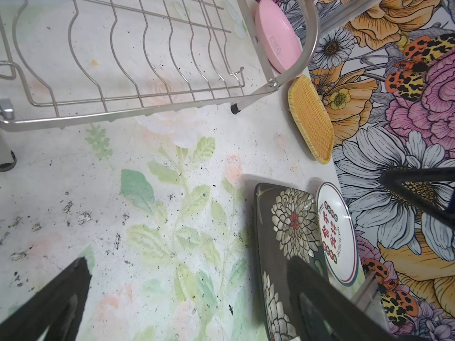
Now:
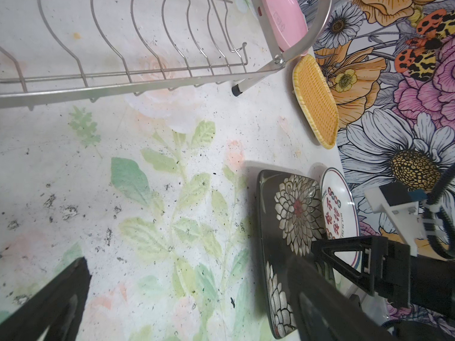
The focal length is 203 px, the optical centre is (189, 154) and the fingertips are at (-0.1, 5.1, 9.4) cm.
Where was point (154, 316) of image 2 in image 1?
[157, 318]
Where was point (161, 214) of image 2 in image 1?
[165, 222]
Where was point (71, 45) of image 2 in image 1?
[90, 70]
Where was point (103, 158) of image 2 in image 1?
[114, 170]
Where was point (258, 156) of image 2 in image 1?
[255, 170]
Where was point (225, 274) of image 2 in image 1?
[224, 281]
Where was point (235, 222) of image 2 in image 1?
[233, 232]
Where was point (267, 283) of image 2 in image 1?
[264, 292]
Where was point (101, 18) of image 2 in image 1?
[116, 47]
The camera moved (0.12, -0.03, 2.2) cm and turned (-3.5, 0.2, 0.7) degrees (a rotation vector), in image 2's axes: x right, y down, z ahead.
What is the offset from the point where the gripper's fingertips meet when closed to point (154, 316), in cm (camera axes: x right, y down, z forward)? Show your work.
In image 1: (157, 318)
Lens distortion: small
Corrected for the turn = (157, 318) rotated by (3.5, -0.2, -0.7) degrees = (160, 299)
Disparity in y = 299 - 316 = -17 px
Pixels from centre = 299 - 154 = 145 px
Depth = (focal length * move down - pixels from centre * move ahead) / disparity = (203 * (-0.03) - 145 * 2.2) / (-17) = (-6.09 - 319) / (-17) = -325.09 / (-17) = 19.1 cm
Right of the camera: about -3.3 cm
Down from the camera: about 14.4 cm
From the fingertips = (right, down, depth) - fingertips = (-3.3, 14.4, 19.1) - (-0.1, 5.1, 9.4) = (-3.2, 9.3, 9.7) cm
Between the fingers? no
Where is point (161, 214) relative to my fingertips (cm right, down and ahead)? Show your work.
In image 1: (165, 222)
Lens distortion: small
Corrected for the turn = (165, 222) rotated by (3.5, -0.2, -0.7) degrees = (165, 209)
Disparity in y = 209 - 214 = -5 px, too small to triangulate
Estimated depth: about 20.6 cm
Right of the camera: about -2.9 cm
Down from the camera: about 5.8 cm
From the fingertips = (right, down, depth) - fingertips = (-2.9, 5.8, 20.6) - (-0.1, 5.1, 9.4) = (-2.8, 0.7, 11.2) cm
Between the fingers? no
